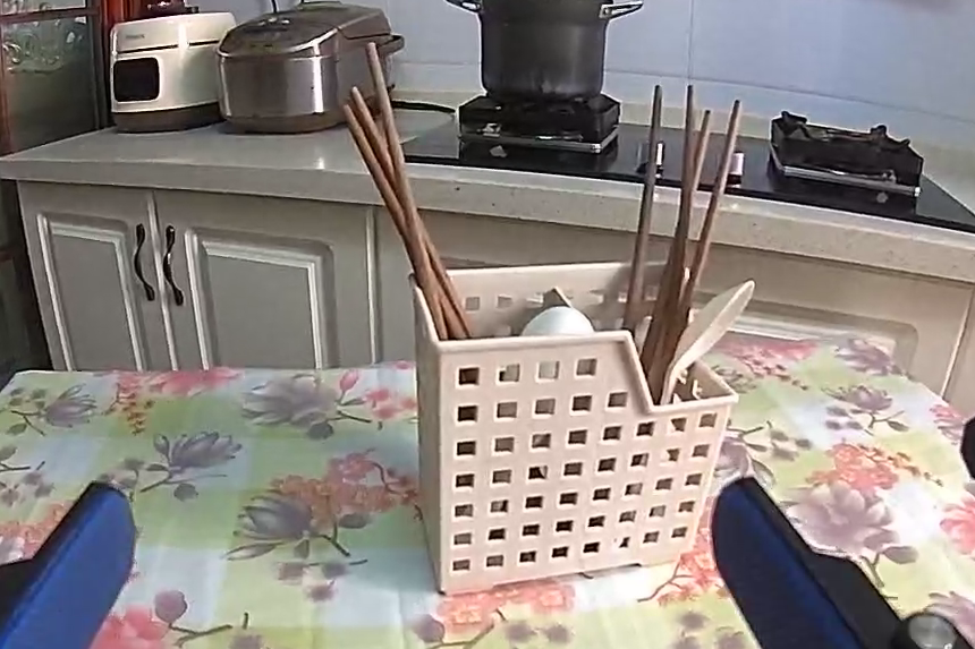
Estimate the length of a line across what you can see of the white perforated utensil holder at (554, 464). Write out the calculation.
True size ≈ 16.0 cm
Edges: (569, 265), (583, 570)
Size in the image = sqrt((583 - 569)^2 + (570 - 265)^2) = 305 px
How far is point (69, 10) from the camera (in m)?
1.387
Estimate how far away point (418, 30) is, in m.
1.355
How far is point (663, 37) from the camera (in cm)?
117.9
